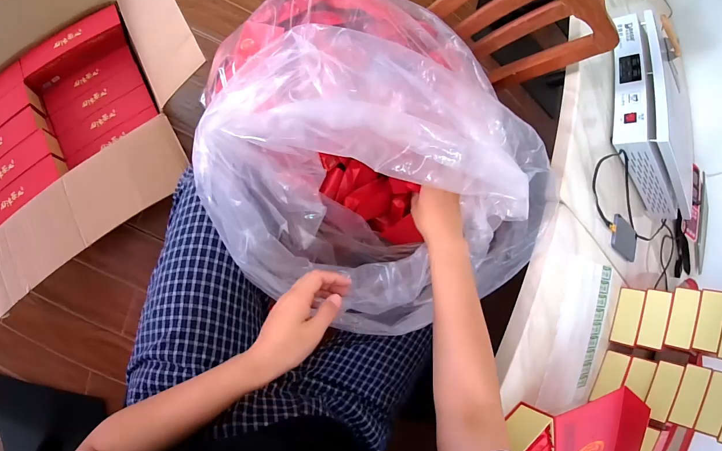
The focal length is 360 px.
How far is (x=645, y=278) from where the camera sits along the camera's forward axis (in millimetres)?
762

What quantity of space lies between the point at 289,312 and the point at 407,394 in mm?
321

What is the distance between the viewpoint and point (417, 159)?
1.196 feet

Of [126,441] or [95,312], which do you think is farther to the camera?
[95,312]

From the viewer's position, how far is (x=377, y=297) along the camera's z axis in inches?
19.25

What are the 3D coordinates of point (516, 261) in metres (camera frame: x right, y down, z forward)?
(0.230, 0.050, 0.491)

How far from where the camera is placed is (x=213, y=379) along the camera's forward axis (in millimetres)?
300

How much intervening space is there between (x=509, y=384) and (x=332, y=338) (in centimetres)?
29.8

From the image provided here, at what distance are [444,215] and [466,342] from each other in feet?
0.530

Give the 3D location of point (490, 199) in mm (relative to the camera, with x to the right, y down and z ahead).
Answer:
(175, -37, 460)

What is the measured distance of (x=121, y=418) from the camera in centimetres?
25.0

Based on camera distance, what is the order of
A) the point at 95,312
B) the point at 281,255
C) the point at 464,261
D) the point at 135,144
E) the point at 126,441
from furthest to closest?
the point at 95,312
the point at 135,144
the point at 281,255
the point at 464,261
the point at 126,441

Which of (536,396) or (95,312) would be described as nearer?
(536,396)

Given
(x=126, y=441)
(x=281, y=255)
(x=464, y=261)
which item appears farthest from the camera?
(x=281, y=255)

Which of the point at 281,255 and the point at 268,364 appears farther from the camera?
the point at 281,255

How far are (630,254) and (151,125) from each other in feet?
3.498

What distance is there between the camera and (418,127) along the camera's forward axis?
0.371 meters

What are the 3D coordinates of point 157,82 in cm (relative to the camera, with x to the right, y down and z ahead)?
(-40.8, -30.2, 60.0)

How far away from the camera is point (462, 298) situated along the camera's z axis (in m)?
0.392

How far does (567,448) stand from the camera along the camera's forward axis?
404mm

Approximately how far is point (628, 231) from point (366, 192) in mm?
599

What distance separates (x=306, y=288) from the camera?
0.363 meters

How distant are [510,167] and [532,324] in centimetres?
21.7
